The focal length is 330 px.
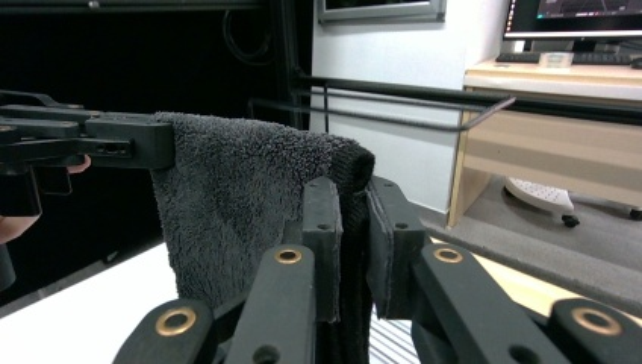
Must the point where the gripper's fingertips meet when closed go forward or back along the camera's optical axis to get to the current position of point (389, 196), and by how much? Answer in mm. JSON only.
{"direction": "back", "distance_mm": 20}

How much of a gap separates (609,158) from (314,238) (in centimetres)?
143.5

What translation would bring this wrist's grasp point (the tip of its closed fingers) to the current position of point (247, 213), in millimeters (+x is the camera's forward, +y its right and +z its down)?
(29, -40, 7)

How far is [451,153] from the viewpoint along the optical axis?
1.45m

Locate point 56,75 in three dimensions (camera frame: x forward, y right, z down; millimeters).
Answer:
(1043, -843, -340)

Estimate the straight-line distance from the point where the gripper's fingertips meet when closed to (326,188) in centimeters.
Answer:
2.0

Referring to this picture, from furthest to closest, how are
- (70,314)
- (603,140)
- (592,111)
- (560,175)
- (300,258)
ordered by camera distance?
1. (560,175)
2. (603,140)
3. (592,111)
4. (70,314)
5. (300,258)

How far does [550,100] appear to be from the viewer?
35.01 inches

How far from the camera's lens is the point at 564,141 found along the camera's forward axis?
1.18 meters

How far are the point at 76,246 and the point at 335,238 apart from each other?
1.60 metres

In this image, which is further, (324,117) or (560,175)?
(324,117)

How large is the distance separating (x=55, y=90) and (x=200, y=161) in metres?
1.23

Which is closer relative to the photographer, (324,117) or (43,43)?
(43,43)

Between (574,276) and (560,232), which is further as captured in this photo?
(560,232)

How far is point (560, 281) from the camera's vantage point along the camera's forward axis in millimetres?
1246

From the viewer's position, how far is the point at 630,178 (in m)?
1.09

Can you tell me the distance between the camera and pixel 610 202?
169.8 cm

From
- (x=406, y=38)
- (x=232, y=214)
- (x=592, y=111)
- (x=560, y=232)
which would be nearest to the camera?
(x=232, y=214)

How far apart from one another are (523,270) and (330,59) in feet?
4.26

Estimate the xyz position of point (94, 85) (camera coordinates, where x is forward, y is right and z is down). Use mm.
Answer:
(1131, -782, -332)

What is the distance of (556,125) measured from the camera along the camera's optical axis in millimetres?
1183

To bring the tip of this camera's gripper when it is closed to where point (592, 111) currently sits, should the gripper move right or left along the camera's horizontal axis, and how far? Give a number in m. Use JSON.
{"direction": "right", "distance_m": 0.680}

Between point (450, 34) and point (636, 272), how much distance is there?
117.0cm

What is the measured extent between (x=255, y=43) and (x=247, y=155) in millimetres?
1567

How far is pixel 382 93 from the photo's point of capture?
4.093 feet

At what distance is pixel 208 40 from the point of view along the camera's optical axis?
54.47 inches

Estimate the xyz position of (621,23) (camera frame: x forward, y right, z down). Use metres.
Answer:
(1.241, 1.139, -0.598)
